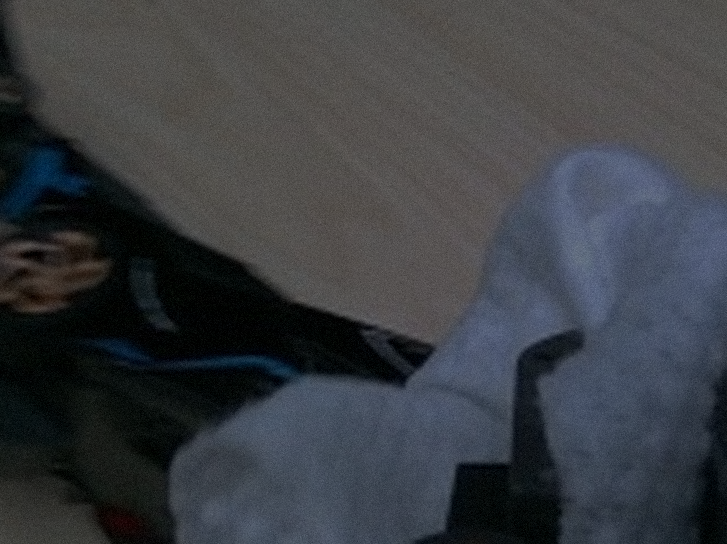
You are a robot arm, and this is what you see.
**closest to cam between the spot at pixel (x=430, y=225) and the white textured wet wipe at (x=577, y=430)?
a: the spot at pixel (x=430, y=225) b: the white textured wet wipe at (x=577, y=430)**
b

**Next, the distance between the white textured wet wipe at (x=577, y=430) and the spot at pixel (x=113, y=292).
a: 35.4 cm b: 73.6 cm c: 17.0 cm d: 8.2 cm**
d

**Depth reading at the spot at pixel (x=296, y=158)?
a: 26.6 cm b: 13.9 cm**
a

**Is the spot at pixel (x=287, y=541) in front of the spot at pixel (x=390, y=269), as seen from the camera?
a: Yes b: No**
a

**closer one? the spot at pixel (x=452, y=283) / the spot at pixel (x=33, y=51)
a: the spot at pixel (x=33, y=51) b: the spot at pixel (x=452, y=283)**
b

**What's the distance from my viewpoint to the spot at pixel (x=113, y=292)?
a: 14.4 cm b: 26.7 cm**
a

